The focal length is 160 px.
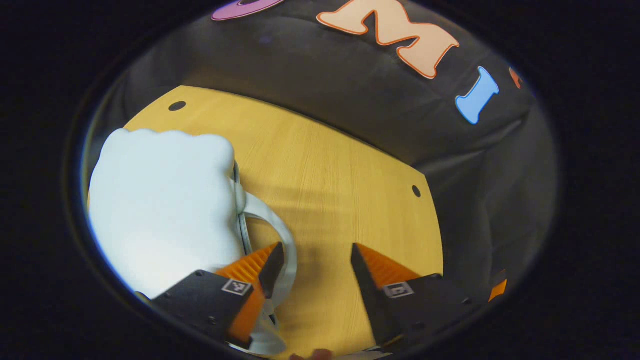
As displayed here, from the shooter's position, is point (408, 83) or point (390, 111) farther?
point (390, 111)

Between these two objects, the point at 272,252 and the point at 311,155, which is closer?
the point at 272,252

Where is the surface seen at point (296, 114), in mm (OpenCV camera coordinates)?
(-70, -236, 432)

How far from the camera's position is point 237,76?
0.303 metres

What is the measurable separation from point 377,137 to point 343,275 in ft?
1.506

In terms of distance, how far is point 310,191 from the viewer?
320 mm

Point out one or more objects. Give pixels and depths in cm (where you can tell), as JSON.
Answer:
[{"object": "pale suitcase", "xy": [160, 200]}, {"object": "table", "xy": [325, 165], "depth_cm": 37.9}]

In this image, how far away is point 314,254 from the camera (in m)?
0.251

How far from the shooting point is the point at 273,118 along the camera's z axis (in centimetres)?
38.4

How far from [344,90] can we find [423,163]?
0.457m

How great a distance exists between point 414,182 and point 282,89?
23.28 inches

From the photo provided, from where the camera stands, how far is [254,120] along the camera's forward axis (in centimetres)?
35.3

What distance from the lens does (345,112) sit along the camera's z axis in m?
0.413

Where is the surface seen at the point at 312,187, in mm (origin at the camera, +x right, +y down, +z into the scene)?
(-17, 7, 328)

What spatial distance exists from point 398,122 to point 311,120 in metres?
0.269

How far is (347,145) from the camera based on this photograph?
0.460 meters

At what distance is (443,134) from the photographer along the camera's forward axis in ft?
1.351
